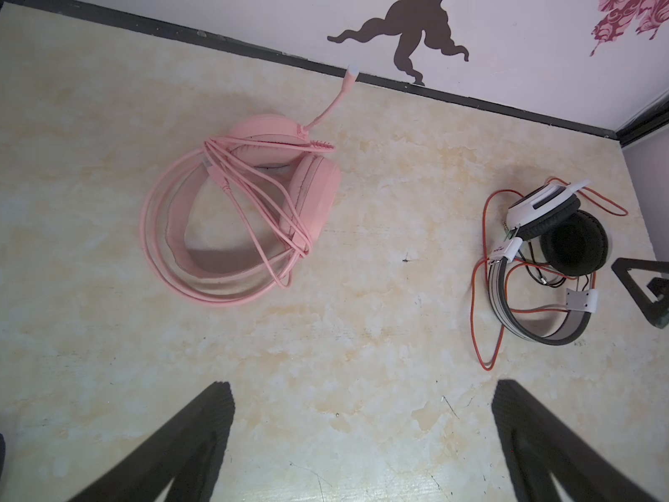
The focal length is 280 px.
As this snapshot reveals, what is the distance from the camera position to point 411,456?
35.0 centimetres

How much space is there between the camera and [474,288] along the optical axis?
0.415 m

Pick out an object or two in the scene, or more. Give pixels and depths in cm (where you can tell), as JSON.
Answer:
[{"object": "pink headset", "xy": [311, 191], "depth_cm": 30.4}, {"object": "pink cable", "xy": [224, 299]}]

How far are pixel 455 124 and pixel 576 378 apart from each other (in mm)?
445

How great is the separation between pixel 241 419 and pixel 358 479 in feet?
0.490

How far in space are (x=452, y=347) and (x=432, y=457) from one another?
0.128 metres

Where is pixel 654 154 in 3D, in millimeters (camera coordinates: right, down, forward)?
(742, -208, 571)

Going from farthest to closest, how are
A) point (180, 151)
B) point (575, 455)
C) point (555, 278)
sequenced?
point (555, 278)
point (180, 151)
point (575, 455)

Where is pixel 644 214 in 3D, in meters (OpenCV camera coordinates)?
(0.728, -0.078, 0.586)

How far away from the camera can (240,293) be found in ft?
1.176

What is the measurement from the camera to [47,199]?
343 mm

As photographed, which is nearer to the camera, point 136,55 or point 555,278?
point 136,55

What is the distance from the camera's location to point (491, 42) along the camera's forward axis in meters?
0.446

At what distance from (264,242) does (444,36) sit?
430mm

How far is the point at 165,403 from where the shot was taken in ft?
1.047

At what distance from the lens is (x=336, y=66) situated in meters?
0.487

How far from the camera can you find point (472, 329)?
38.6 centimetres
